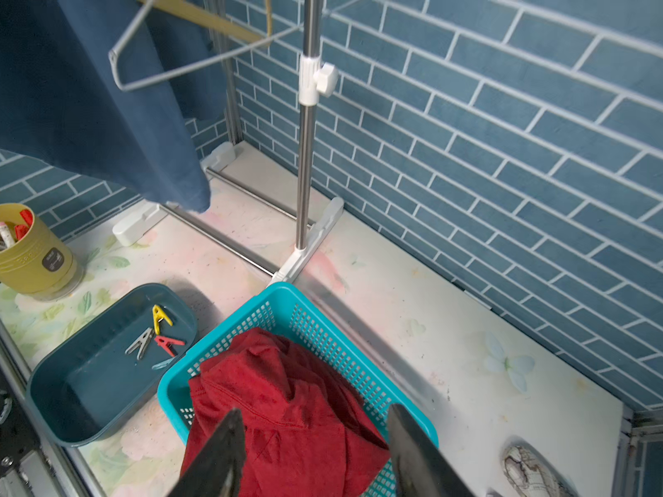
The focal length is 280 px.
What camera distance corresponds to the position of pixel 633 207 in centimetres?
42.9

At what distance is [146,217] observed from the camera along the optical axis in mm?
631

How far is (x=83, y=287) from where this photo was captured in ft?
1.800

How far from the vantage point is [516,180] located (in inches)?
19.74

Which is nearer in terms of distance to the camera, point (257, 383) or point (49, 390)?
point (257, 383)

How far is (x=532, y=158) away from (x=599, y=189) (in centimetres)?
9.6

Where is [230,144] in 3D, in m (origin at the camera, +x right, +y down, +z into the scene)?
(-0.300, -0.283, 0.808)

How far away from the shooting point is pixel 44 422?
0.367 m

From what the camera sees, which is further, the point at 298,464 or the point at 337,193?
the point at 337,193

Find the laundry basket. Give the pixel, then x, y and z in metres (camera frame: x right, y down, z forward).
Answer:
[296, 314], at (-0.069, 0.119, 0.526)

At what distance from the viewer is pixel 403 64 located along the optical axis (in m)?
0.502

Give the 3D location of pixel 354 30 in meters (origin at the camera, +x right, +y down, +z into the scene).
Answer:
(0.038, -0.363, 0.518)

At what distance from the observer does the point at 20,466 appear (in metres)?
0.385

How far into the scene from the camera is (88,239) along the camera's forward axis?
2.010 feet

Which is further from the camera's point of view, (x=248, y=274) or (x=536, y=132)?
(x=248, y=274)

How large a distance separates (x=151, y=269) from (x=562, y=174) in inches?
30.77

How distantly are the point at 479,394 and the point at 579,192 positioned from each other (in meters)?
0.372

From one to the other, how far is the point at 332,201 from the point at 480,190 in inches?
12.89
